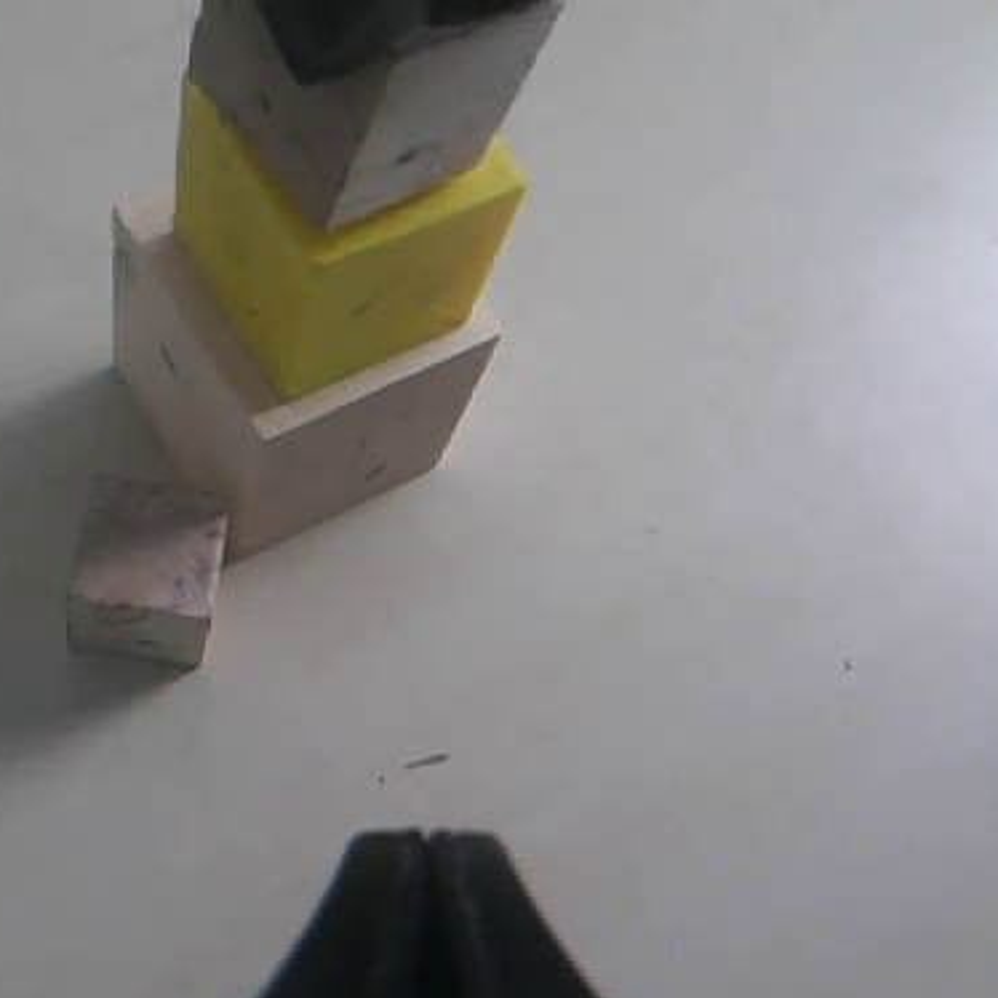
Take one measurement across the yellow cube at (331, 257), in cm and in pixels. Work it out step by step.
Actual size: about 8.1 cm
Opposite edges: (178, 227), (482, 288)
Apparent size = sqrt((482 - 178)^2 + (288 - 227)^2) = 310 px
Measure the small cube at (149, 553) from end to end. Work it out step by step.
Actual size: about 5.3 cm
Opposite edges: (130, 659), (162, 483)
Apparent size = sqrt((162 - 130)^2 + (659 - 483)^2) = 179 px
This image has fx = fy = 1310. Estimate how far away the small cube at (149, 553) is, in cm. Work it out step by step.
Depth = focal length * actual size / apparent size = 1310 * 5.3 / 179 = 38.8 cm
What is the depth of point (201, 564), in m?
0.36
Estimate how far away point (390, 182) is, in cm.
27.8
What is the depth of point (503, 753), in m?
0.40
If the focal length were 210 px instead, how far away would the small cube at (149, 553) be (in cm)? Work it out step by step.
Depth = focal length * actual size / apparent size = 210 * 5.3 / 179 = 6.2 cm
